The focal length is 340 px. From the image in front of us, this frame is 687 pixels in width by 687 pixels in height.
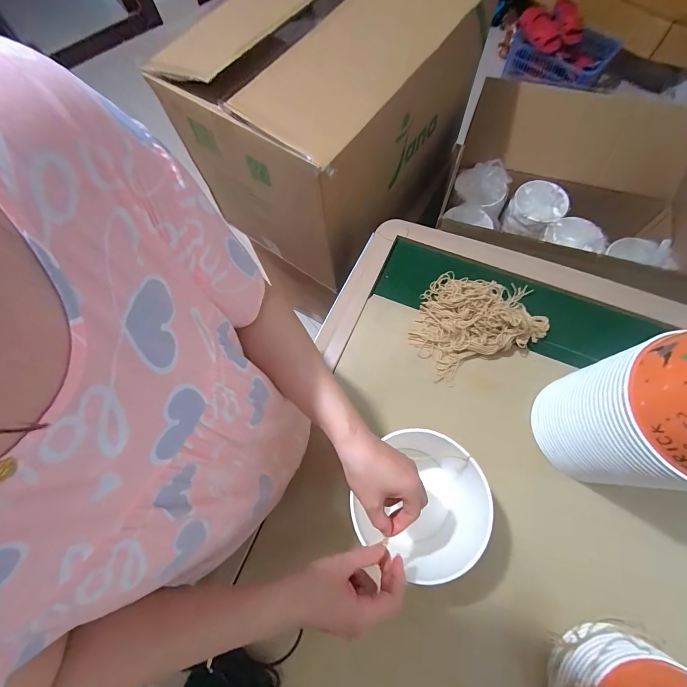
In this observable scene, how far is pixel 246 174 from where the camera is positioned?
76.2cm

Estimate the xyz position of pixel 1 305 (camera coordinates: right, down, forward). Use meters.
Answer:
(-0.164, -0.018, 0.161)

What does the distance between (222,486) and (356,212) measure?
0.842 m

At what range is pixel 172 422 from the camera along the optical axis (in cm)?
25.2

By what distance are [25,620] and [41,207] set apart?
239mm

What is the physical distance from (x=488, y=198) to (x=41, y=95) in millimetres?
1156

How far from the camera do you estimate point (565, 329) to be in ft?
1.990

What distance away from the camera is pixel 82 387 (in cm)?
19.7

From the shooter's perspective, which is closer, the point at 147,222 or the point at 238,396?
the point at 147,222

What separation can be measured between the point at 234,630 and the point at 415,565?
0.708 ft

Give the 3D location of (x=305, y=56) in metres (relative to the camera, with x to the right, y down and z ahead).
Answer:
(-0.089, -0.668, 0.780)

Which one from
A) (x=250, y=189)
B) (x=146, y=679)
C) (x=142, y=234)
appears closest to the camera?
(x=142, y=234)

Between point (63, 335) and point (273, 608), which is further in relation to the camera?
point (273, 608)

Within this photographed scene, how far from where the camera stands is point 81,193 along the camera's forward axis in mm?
177

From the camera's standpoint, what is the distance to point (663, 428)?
0.315 metres

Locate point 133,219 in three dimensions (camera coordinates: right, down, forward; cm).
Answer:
(-12.7, -7.5, 20.3)

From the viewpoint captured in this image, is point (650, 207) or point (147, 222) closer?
point (147, 222)

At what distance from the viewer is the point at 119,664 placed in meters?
0.290

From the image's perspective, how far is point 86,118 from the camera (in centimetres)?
17.2

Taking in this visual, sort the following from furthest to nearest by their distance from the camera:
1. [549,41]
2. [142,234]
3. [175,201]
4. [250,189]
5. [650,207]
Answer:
[549,41] > [650,207] > [250,189] > [175,201] > [142,234]

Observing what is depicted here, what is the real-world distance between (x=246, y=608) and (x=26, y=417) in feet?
0.840

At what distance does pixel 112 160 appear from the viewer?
0.608 feet

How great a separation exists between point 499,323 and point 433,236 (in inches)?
9.14
